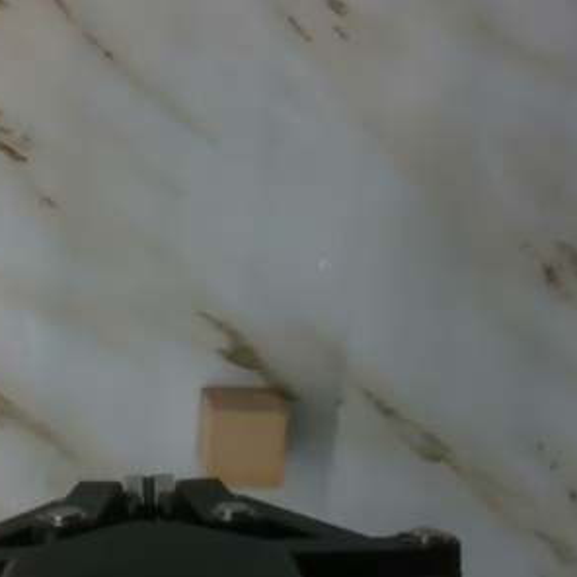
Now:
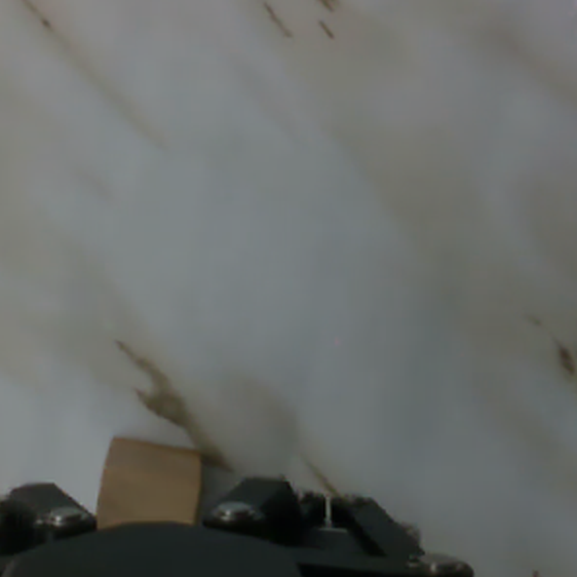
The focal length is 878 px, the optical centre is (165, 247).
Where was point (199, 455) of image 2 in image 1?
[274, 391]
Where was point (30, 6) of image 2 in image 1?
[91, 42]
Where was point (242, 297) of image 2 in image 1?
[294, 261]
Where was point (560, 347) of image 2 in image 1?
[544, 266]
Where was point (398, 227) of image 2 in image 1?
[411, 188]
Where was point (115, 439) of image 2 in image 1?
[203, 390]
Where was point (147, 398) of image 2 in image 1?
[226, 353]
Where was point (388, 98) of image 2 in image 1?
[393, 85]
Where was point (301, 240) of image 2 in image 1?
[336, 209]
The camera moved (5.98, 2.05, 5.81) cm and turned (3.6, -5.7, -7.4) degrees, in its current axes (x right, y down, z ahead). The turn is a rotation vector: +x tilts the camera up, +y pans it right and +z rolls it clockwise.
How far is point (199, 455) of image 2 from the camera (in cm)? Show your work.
In image 1: (274, 391)
Lens distortion: small
Without the rotation = (274, 391) rotated by (-3.6, 5.7, 7.4) degrees = (342, 470)
Parallax in x = 342 - 199 = 143 px
Pixels from centre = 342 - 165 = 177 px
Depth = (focal length · move right - pixels from centre · move ahead) / parallax = (878 · 5.98 - 177 · 5.81) / 143 = (5250.44 - 1028.37) / 143 = 4222.07 / 143 = 29.5 cm
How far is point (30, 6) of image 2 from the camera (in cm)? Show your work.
In image 1: (91, 42)
Lens distortion: small
Without the rotation = (91, 42) rotated by (-3.6, 5.7, 7.4) degrees = (202, 98)
Parallax in x = 202 - 30 = 172 px
Pixels from centre = 202 - 165 = 37 px
Depth = (focal length · move right - pixels from centre · move ahead) / parallax = (878 · 5.98 - 37 · 5.81) / 172 = (5250.44 - 214.97) / 172 = 5035.47 / 172 = 29.3 cm
